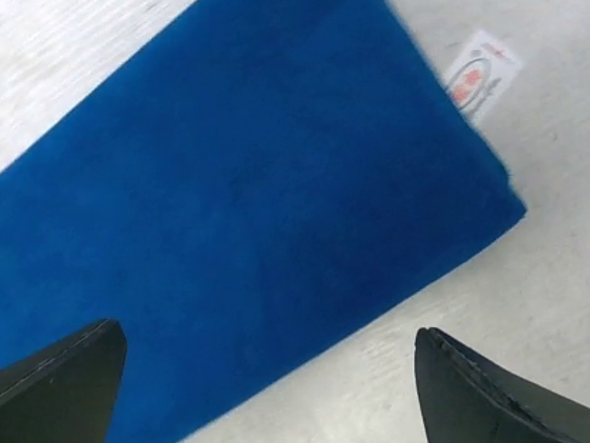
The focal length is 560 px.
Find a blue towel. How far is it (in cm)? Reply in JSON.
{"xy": [275, 173], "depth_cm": 24.4}
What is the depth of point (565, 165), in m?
0.238
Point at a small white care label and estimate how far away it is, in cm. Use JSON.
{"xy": [483, 70], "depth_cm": 23.4}
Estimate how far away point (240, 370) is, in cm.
26.6
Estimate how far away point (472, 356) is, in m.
0.118
